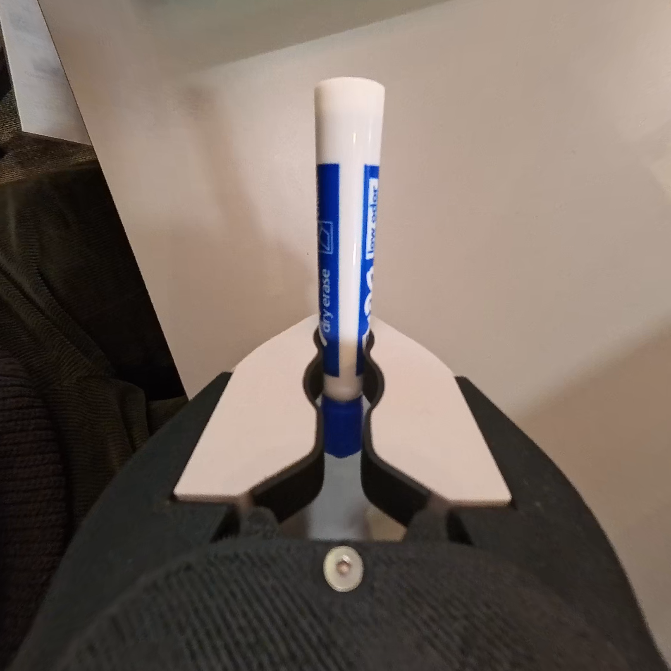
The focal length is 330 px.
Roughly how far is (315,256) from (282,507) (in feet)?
0.471

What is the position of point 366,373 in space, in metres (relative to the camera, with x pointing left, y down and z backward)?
(-0.010, 0.012, -0.106)

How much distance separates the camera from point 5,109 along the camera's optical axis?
39.86 inches

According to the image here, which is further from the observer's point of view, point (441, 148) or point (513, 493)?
point (441, 148)

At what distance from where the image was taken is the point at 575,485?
0.539ft

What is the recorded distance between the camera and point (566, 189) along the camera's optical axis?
0.676 ft

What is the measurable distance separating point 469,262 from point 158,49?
9.41 inches

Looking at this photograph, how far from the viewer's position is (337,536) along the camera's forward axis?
15.6cm

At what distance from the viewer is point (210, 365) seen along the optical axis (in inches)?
6.81

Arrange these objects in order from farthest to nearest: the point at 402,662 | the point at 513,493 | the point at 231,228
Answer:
the point at 231,228
the point at 513,493
the point at 402,662

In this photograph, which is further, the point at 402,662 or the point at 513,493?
the point at 513,493

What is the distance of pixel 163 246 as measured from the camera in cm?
18.8

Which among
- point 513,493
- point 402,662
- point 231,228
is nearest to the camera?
point 402,662

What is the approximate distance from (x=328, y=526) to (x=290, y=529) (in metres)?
0.017

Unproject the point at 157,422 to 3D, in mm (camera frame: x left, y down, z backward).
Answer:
(129, 64, -246)

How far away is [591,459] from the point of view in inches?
6.59

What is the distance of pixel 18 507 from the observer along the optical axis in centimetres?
17.3

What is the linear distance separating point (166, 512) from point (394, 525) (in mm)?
127

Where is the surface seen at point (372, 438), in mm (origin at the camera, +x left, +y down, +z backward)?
(-9, 24, -76)

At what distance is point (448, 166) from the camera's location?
20.7 centimetres

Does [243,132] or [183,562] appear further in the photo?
[243,132]

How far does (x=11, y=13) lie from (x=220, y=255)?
72.3cm

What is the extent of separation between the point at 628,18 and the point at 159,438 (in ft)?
1.313
